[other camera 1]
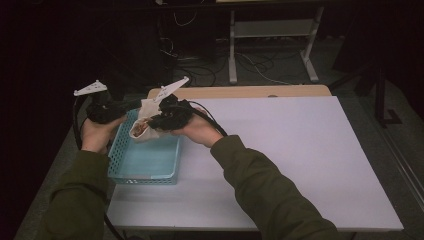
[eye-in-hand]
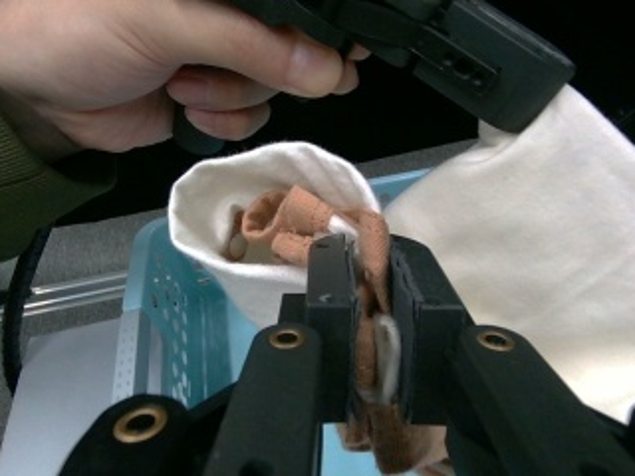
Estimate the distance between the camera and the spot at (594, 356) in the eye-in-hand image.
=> Approximately 14.6 cm.
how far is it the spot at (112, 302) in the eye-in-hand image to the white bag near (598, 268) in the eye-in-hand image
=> Approximately 113.0 cm.
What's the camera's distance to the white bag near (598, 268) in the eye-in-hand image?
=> Approximately 13.6 cm.
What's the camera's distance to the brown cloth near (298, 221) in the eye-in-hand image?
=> Approximately 11.4 cm.
